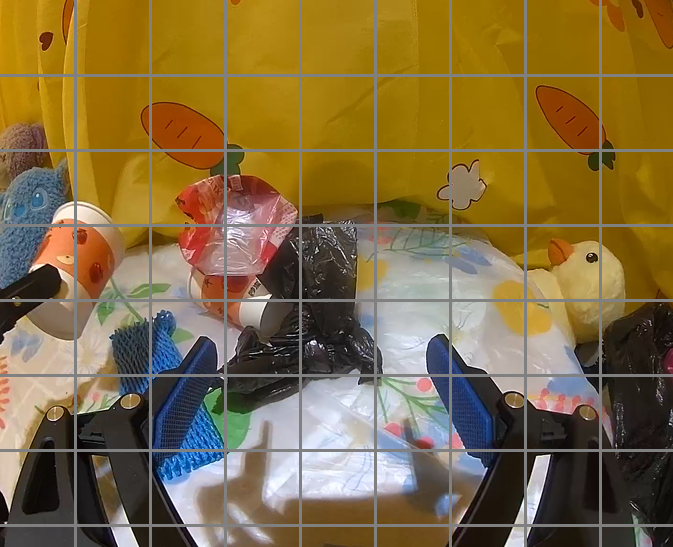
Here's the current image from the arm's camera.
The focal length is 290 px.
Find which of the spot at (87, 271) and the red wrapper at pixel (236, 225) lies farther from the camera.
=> the red wrapper at pixel (236, 225)
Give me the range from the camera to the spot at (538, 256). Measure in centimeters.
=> 41.4 centimetres
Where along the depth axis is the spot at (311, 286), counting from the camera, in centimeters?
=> 20.6 centimetres
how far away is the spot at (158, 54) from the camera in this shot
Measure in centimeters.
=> 24.2 centimetres
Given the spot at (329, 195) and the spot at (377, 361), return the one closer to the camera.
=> the spot at (377, 361)
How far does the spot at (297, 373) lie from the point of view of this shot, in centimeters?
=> 19.9 centimetres
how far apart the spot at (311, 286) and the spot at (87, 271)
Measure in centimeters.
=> 15.7 centimetres
